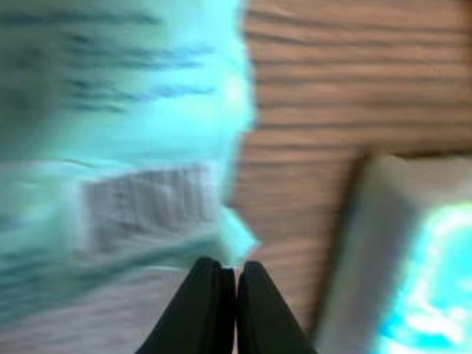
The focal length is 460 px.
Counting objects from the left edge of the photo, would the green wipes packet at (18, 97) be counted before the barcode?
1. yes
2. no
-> 1.
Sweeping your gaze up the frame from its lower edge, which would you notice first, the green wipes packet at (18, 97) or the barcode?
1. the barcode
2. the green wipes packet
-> 1.
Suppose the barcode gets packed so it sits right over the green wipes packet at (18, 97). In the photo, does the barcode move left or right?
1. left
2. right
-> 1.
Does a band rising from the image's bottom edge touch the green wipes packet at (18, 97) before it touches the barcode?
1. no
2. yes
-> 1.
